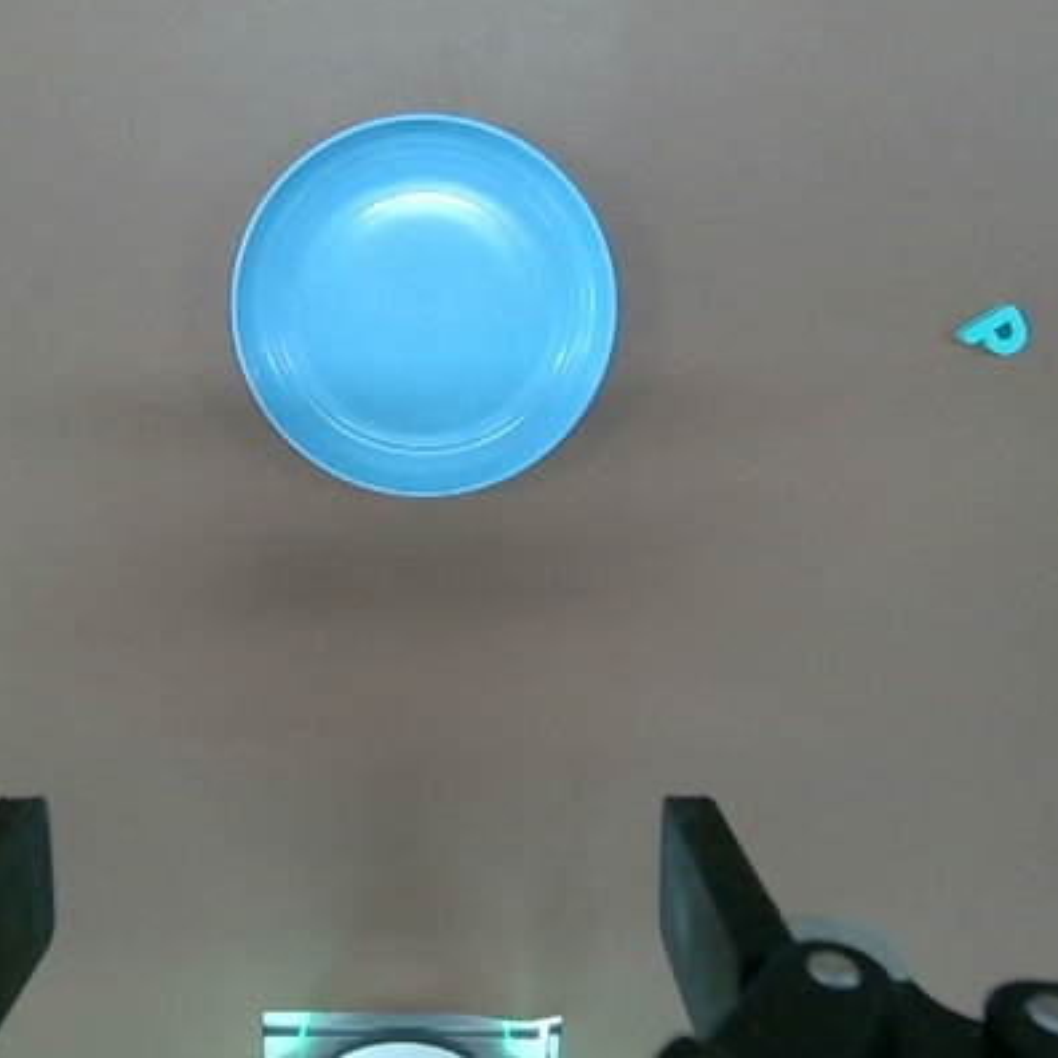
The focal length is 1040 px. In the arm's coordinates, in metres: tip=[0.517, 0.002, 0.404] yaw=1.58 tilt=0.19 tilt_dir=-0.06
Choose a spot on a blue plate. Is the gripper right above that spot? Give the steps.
Blue plate: at (423, 305)
Going straight down, the gripper lands at: (413, 336)
Gap right in the image: about 0.005 m
Gap up in the image: about 0.016 m
Image right, in the arm's axes = (cos(yaw), sin(yaw)) = (cos(1.58), sin(1.58)) = (-0.009, 1.000)
Image up, in the arm's axes = (-sin(yaw), cos(yaw)) = (-1.000, -0.009)
Move = gap right * image right + gap up * image up = 0.005 * (-0.009, 1.000) + 0.016 * (-1.000, -0.009) = (-0.016, 0.005) m
Goal = tip + move = (0.517, 0.002) + (-0.016, 0.005) = (0.501, 0.007) m
Length of the move = sqrt((-0.016)^2 + 0.005^2) = 0.017 m
Lined up (within 0.02 m)? 0.017 < 0.02, so yes
